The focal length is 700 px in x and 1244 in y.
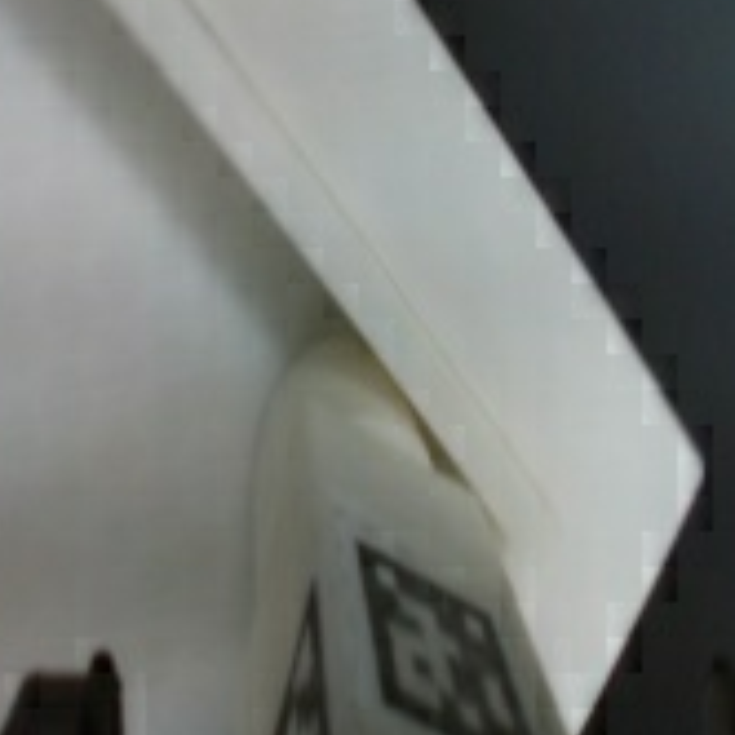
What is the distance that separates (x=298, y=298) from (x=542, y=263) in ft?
0.147

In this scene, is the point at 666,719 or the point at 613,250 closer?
the point at 613,250

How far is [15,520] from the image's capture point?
0.127 meters

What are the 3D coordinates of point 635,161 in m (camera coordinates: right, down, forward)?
(0.053, -0.023, 0.139)

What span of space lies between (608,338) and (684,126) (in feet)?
0.146

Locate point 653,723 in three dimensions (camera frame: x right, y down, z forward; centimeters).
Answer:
(6.6, 4.7, 16.4)

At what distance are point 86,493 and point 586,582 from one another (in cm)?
8.9

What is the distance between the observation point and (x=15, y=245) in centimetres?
11.9

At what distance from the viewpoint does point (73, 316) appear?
12.2cm

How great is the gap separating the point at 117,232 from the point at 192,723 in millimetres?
57

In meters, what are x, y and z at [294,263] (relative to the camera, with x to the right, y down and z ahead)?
(-0.013, -0.011, 0.127)

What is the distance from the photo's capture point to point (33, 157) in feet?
0.383

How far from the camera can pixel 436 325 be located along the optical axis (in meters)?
0.106

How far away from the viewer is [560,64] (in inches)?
5.23

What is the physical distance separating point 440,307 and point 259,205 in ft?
0.122

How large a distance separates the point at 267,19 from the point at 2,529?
7.5 cm

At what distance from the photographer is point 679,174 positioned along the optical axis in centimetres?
14.1

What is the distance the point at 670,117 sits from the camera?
0.139 meters

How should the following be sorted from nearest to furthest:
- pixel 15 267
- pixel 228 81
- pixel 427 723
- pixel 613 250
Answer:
pixel 427 723, pixel 228 81, pixel 15 267, pixel 613 250

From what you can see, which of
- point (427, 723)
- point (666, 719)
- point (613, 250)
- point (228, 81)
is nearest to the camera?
point (427, 723)

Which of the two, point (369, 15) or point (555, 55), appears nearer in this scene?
point (369, 15)

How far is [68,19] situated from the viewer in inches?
4.48

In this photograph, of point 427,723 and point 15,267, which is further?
point 15,267
